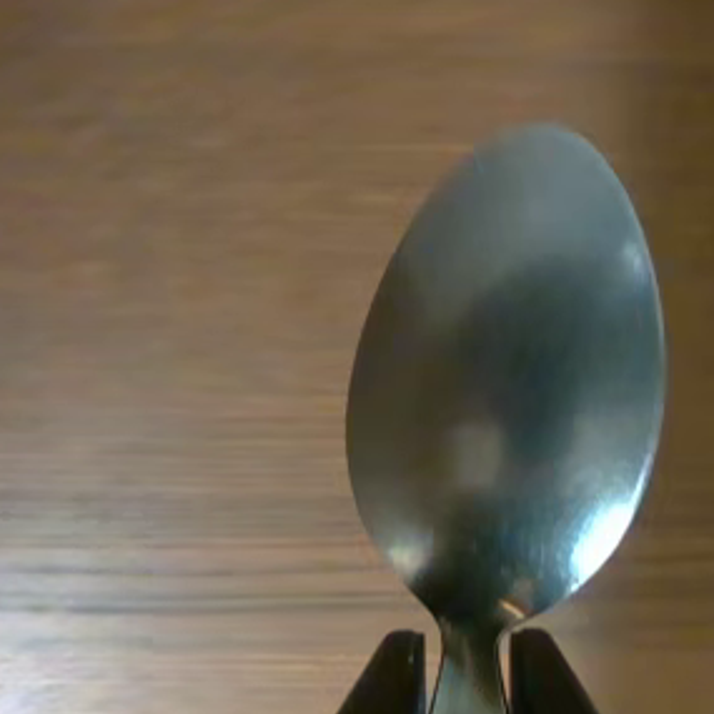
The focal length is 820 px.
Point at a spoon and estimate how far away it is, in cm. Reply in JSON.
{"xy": [504, 409], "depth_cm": 7.4}
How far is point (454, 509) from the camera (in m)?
0.076
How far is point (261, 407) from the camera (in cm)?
19.4
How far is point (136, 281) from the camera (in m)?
0.183
